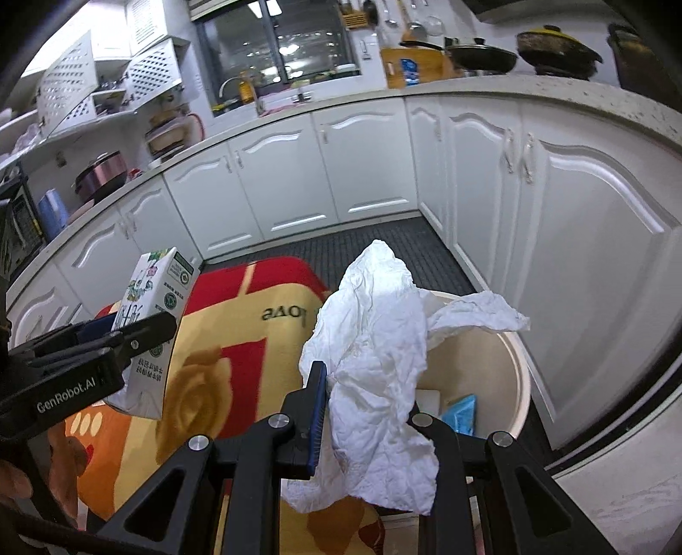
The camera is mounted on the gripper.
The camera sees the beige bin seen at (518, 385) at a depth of 222 mm.
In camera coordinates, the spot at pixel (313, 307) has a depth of 320 mm.
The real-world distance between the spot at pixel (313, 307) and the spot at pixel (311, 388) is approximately 227 mm.
